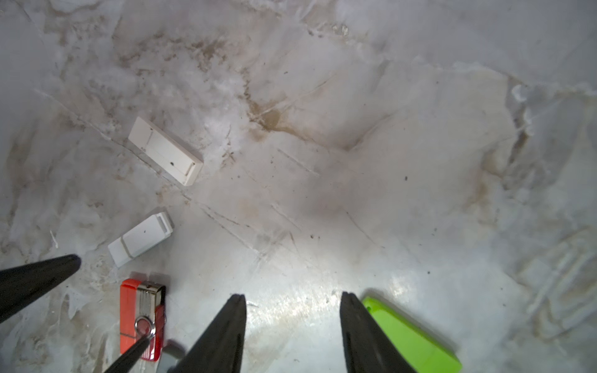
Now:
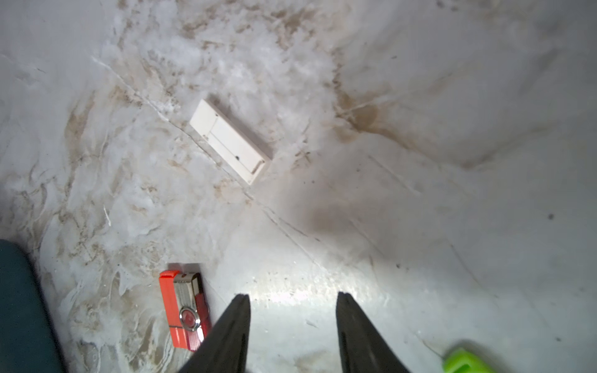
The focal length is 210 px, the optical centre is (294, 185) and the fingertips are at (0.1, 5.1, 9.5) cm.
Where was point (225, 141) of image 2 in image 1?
[161, 150]
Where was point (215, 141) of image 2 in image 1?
[152, 152]
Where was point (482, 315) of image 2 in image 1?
[377, 265]
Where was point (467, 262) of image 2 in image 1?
[359, 224]
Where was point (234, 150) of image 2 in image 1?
[169, 157]
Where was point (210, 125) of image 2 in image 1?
[146, 138]
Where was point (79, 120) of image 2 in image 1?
[22, 148]
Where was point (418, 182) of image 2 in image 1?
[316, 165]
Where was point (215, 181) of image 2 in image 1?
[157, 188]
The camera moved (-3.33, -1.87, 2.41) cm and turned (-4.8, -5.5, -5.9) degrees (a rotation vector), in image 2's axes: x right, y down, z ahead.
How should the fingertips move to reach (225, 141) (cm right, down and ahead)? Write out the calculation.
Same point in image 1: (161, 150)
Lens distortion: small
With the camera's turn undone = (161, 150) rotated by (4.8, 5.5, 5.9) degrees = (190, 122)
Disparity in x = 190 - 225 = -35 px
Pixels from centre = 190 - 294 = -104 px
Depth = (focal length * move right - pixels from centre * move ahead) / disparity = (210 * (-3.33) - (-104) * 2.41) / (-35) = (-699.3 - (-250.64)) / (-35) = -448.66 / (-35) = 12.8 cm
Right of the camera ~ -4.2 cm
Down from the camera ~ -2.5 cm
From the fingertips = (right, down, depth) - fingertips = (-4.2, -2.5, 12.8) - (0.1, 5.1, 9.5) = (-4.3, -7.6, 3.3) cm
Would the fingertips close on that exact spot? no
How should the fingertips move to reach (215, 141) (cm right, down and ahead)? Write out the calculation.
Same point in image 1: (152, 152)
Lens distortion: small
With the camera's turn undone = (152, 152) rotated by (4.8, 5.5, 5.9) degrees = (182, 123)
Disparity in x = 182 - 215 = -33 px
Pixels from centre = 182 - 294 = -112 px
Depth = (focal length * move right - pixels from centre * move ahead) / disparity = (210 * (-3.33) - (-112) * 2.41) / (-33) = (-699.3 - (-269.92)) / (-33) = -429.38 / (-33) = 13.0 cm
Right of the camera ~ -4.9 cm
Down from the camera ~ -2.5 cm
From the fingertips = (right, down, depth) - fingertips = (-4.9, -2.5, 13.0) - (0.1, 5.1, 9.5) = (-5.0, -7.6, 3.5) cm
Would the fingertips close on that exact spot? no
